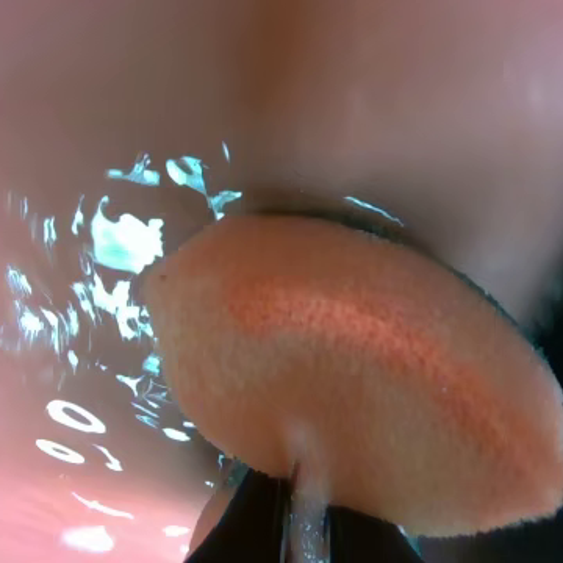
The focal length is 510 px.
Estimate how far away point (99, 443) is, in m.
0.109
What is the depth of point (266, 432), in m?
0.074
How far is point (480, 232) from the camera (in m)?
0.077
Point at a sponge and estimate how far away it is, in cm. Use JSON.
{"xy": [354, 369], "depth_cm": 6.7}
